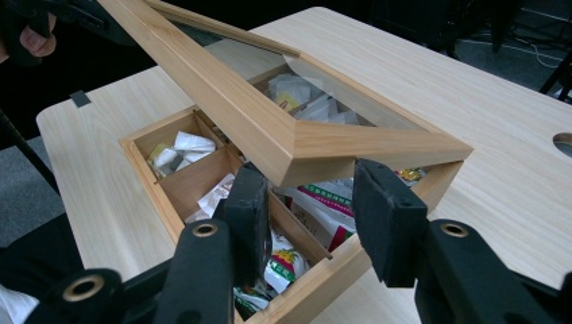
From where the picture was taken, pixel <480, 58> is about 65 in away.
Depth-wise, of pixel <108, 89> and pixel <115, 262>, the nearer is pixel <115, 262>.
Judging by eye, pixel <37, 35> is 10 in from the camera.
The distance from the camera to pixel <294, 240> is 9 in.
From pixel <74, 182> to pixel <480, 58> it is 78 in.
From the lens, pixel <74, 182> is about 14 in away.
